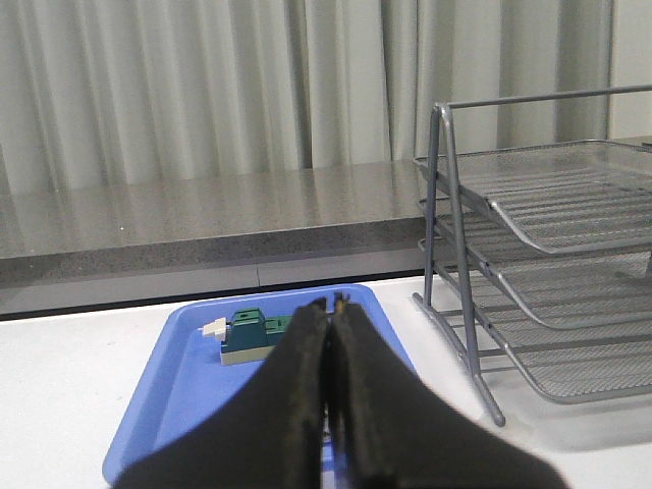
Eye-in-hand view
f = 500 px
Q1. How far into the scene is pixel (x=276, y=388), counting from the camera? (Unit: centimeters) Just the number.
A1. 8.2

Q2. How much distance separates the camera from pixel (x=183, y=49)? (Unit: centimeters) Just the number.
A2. 121.1

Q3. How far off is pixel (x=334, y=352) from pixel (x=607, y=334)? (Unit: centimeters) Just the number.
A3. 52.0

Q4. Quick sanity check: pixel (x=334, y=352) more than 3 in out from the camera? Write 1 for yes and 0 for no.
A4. 1

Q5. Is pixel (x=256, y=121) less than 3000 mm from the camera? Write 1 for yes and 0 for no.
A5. 1

